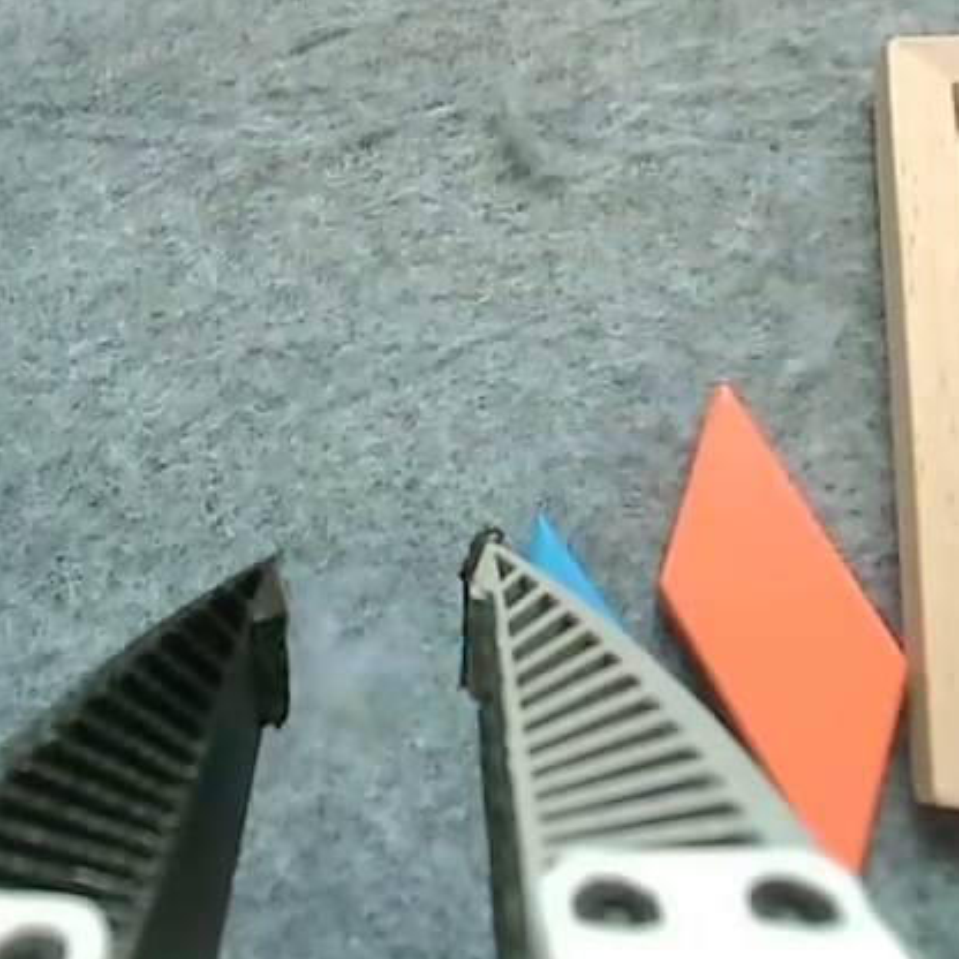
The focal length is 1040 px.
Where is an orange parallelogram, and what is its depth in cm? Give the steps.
Position in the image: (782, 621)
Edge pixels: (702, 685), (858, 583)
Span in the image = √((858 − 702)² + (685 − 583)²) = 186 px
Physical span ≈ 2.6 cm
Distance = focal length × physical span / span in the image = 1040 × 2.6 / 186 = 14.5 cm
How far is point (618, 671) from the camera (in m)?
0.10
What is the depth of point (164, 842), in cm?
8.6
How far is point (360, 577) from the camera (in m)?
0.17
